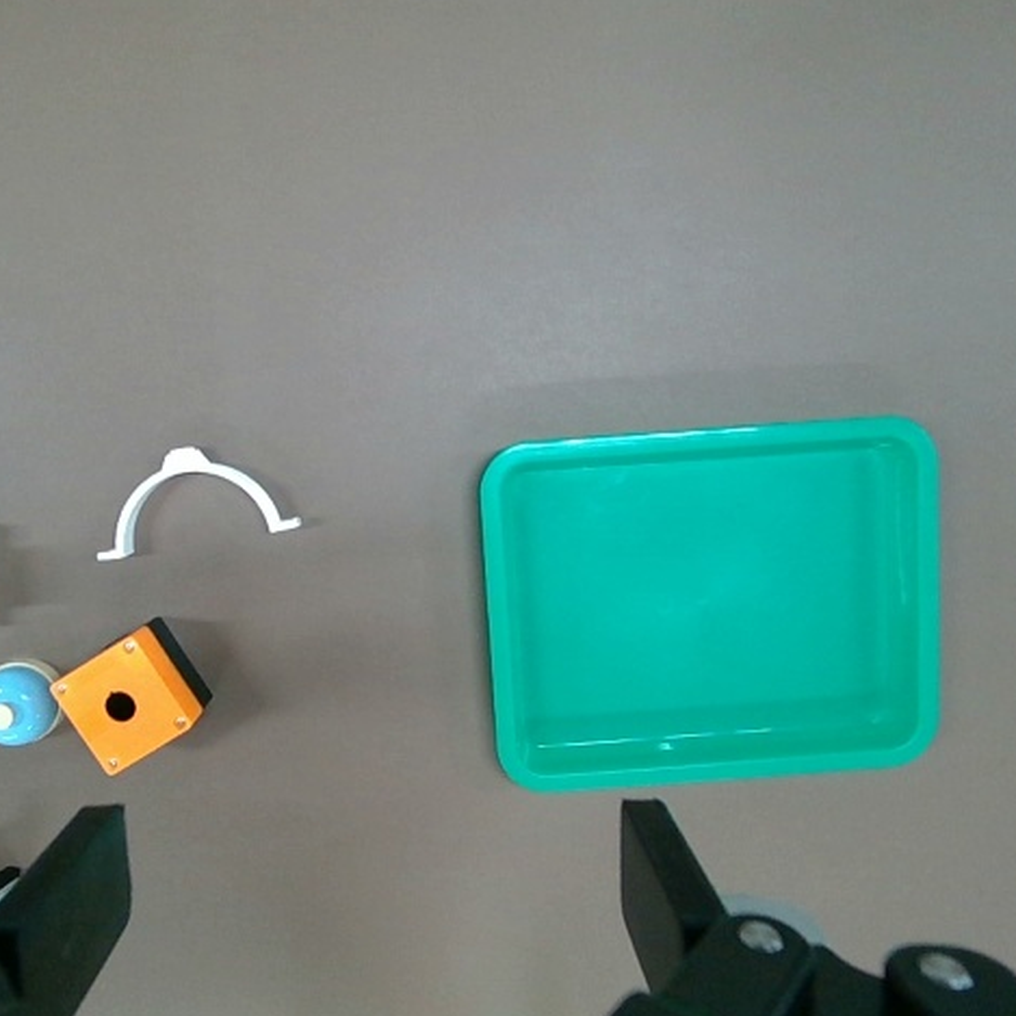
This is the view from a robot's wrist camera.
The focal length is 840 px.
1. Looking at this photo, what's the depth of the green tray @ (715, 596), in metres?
0.64
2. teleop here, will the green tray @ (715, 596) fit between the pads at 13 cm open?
no
